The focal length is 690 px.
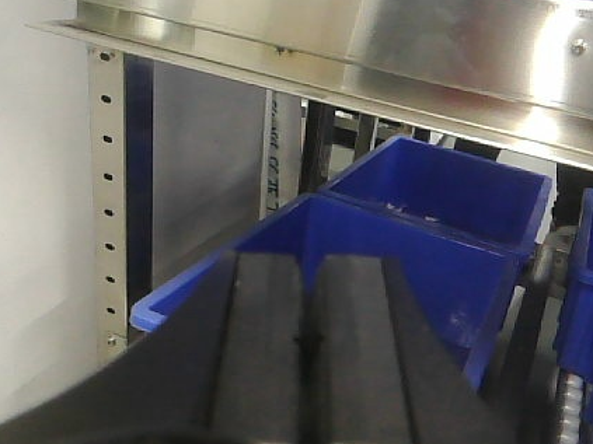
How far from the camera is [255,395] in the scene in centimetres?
8.2

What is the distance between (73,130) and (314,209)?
0.353 metres

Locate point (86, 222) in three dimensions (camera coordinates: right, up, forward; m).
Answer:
(-0.264, 0.001, 0.876)

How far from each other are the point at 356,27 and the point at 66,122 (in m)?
0.447

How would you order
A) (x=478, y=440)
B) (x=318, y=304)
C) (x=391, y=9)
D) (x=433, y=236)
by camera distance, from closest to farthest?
(x=478, y=440)
(x=318, y=304)
(x=391, y=9)
(x=433, y=236)

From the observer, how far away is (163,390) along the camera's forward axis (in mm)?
79

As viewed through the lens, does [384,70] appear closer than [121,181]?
Yes

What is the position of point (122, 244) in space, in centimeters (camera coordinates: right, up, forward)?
(-20.7, -2.6, 83.4)

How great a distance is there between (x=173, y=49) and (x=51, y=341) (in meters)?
0.506

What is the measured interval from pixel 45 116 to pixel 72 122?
39 millimetres

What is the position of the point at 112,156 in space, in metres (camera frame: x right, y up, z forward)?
(-0.208, 0.075, 0.784)

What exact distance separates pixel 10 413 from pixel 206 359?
34.85 inches

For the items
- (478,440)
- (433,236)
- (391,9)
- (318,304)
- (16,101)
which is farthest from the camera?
(433,236)

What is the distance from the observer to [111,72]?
0.732 metres

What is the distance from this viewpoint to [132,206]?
81.8 centimetres

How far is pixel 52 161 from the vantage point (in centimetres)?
79.6

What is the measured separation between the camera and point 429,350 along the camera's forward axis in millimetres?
93

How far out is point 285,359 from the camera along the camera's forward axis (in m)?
0.090

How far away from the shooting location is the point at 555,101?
44.1 cm

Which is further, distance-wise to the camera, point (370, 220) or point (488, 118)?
point (370, 220)

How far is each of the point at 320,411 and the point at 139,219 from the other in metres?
0.779

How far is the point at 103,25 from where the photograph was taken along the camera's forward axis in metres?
0.577
